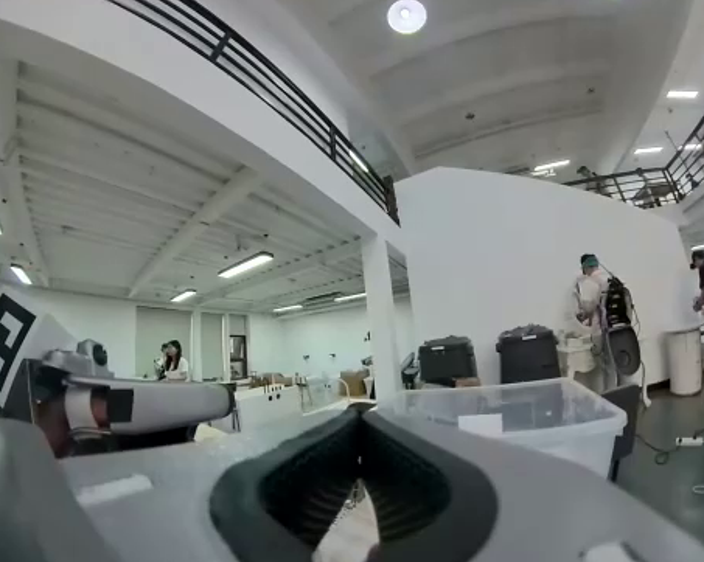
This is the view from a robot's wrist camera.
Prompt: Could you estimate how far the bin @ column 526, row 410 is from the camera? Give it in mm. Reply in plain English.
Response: From the lens, the bin @ column 526, row 410 is about 597 mm away.

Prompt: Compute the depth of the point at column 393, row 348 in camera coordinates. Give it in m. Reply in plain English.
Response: The point at column 393, row 348 appears at a camera distance of 2.400 m.

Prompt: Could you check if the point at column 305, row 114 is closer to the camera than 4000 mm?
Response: yes

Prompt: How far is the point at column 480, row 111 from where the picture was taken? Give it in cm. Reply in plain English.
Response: Seen from the camera, the point at column 480, row 111 lies at a depth of 461.8 cm.

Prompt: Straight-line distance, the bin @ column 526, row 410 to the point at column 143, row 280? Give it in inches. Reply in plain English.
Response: The 3D distance between the bin @ column 526, row 410 and the point at column 143, row 280 comes to 191.1 in.

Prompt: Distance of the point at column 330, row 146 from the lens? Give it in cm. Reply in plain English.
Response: The z-distance from the camera to the point at column 330, row 146 is 247.8 cm.

